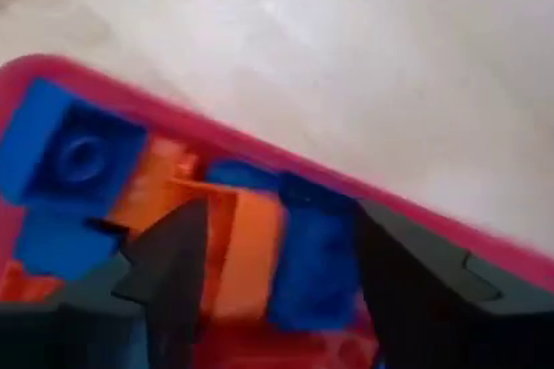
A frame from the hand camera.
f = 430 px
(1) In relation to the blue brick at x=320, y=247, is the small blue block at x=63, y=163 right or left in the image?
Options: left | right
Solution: left
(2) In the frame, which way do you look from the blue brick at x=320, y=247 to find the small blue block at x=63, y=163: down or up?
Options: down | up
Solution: up
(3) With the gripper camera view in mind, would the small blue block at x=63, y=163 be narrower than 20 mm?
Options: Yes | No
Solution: No
